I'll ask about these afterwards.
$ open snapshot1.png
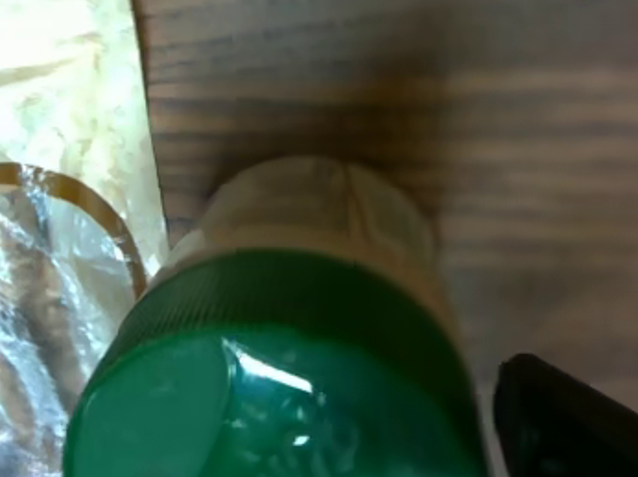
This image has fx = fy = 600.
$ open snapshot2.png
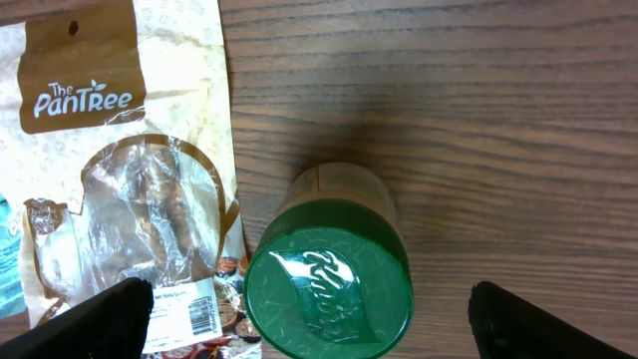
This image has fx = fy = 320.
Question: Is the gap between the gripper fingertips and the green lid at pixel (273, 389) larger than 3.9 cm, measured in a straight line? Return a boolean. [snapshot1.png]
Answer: False

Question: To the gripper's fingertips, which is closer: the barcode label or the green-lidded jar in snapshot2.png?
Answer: The green-lidded jar

